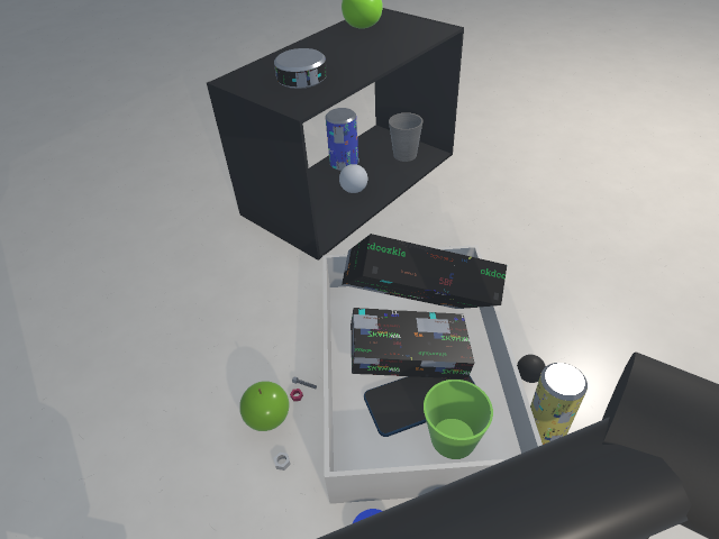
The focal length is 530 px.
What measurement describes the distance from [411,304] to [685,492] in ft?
2.220

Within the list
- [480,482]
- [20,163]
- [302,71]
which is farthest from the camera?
[20,163]

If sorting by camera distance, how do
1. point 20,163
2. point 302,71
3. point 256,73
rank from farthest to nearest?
point 20,163 → point 256,73 → point 302,71

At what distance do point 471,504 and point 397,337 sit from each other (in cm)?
54.0

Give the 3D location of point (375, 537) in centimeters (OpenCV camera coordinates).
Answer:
(0.7, 11.6, 23.0)

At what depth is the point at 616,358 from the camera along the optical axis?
2.638ft

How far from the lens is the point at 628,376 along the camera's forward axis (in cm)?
24.3

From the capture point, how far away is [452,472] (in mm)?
624

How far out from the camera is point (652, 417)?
0.229 metres

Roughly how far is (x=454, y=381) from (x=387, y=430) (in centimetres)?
11.7

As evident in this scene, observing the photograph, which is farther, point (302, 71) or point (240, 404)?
point (302, 71)

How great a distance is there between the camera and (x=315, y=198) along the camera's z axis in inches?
44.08

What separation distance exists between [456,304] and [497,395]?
14.8 cm

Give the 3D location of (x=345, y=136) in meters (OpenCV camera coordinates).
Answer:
(-0.030, -0.282, 1.125)

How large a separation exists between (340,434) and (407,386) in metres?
0.117

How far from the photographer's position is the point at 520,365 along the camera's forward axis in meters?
0.766

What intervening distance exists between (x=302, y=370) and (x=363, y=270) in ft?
0.701

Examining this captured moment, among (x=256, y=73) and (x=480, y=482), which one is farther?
(x=256, y=73)

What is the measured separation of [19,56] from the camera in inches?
69.58

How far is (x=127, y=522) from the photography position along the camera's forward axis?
0.662m

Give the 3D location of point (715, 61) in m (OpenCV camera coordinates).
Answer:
(1.012, -0.593, 1.514)

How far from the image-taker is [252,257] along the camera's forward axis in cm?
100.4

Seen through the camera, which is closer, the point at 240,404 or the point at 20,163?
the point at 240,404
